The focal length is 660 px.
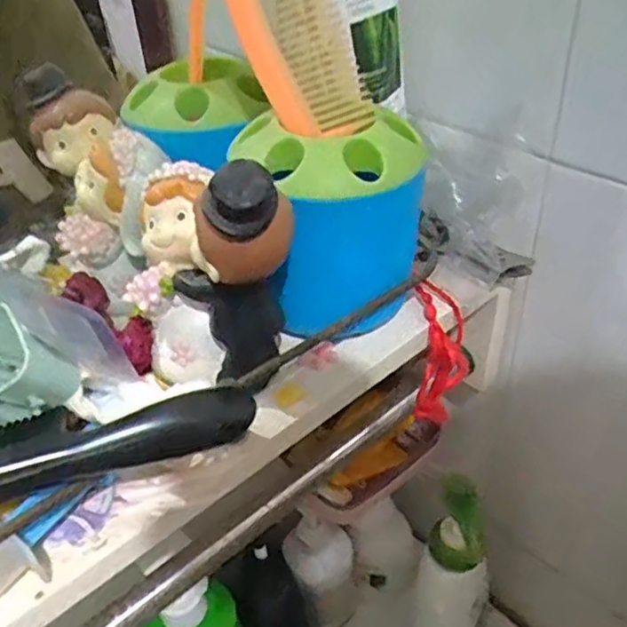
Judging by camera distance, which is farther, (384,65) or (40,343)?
(384,65)

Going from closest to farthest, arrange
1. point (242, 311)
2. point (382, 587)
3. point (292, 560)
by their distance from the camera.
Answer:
point (242, 311) < point (292, 560) < point (382, 587)

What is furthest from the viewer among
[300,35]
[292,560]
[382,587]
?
[382,587]

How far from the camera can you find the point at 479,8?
16.08 inches

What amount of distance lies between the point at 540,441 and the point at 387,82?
0.311 metres

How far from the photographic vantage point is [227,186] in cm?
24.0

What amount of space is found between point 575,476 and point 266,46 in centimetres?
40.6

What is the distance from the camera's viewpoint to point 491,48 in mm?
418

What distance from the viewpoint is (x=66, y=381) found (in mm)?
274

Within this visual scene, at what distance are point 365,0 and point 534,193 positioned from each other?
0.137 meters

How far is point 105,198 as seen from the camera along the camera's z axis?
33.0 centimetres

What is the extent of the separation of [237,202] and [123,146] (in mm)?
116

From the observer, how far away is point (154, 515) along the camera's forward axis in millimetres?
269

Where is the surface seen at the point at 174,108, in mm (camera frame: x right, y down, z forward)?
(-74, -110, 352)

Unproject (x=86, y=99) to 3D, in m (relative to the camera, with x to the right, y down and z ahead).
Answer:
(-0.123, -0.116, 0.356)

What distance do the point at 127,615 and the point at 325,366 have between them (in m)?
0.151

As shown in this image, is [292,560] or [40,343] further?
[292,560]

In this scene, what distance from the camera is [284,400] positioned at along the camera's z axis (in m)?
0.316

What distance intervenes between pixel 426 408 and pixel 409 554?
0.838ft

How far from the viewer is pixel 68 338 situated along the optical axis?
0.281 metres

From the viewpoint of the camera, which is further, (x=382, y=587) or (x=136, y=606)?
(x=382, y=587)

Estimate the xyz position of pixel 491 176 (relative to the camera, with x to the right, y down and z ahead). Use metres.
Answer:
(0.103, -0.079, 0.379)

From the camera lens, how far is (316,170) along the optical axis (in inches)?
11.46
